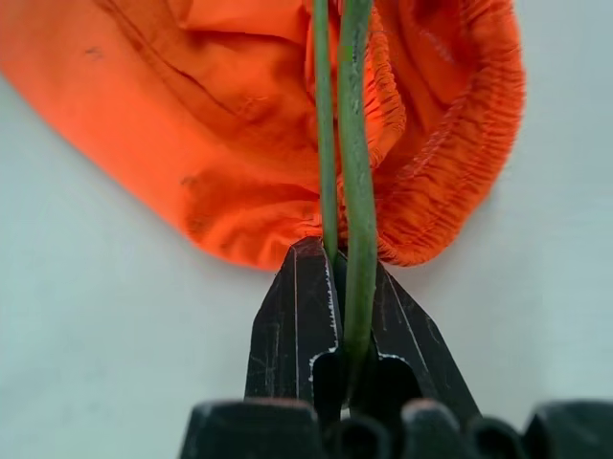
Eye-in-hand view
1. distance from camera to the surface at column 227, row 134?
120 mm, roughly.
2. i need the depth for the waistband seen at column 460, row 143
Its depth is about 103 mm.
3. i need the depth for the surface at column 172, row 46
I'd estimate 126 mm.
